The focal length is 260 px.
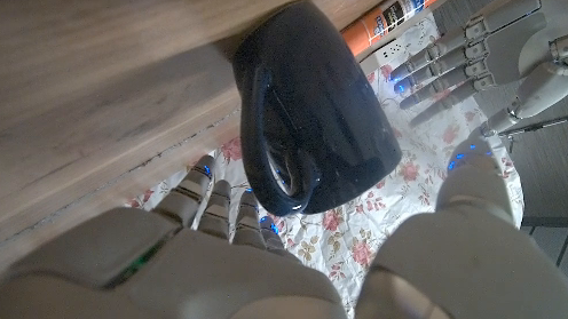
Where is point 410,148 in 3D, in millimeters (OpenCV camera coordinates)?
(394, -30, 794)

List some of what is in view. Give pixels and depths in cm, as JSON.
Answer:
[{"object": "mug", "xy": [313, 108], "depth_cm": 13.6}]

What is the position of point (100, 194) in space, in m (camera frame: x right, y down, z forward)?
(-0.208, 0.038, 0.293)

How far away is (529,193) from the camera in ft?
5.744

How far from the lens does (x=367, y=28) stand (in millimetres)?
273

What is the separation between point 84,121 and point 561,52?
0.420 meters

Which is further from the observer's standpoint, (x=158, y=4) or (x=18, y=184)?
(x=18, y=184)

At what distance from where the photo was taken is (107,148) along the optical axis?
6.96 inches

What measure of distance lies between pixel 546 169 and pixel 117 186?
230.9 cm

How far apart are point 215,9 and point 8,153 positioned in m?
0.106

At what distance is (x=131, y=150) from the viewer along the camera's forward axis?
213mm

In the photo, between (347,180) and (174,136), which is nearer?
(347,180)

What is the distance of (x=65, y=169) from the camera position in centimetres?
16.8

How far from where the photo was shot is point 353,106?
13.6 centimetres

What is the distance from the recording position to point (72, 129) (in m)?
0.130

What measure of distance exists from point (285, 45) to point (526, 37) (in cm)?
30.8

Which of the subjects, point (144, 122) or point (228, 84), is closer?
point (144, 122)

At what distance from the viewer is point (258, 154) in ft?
0.402
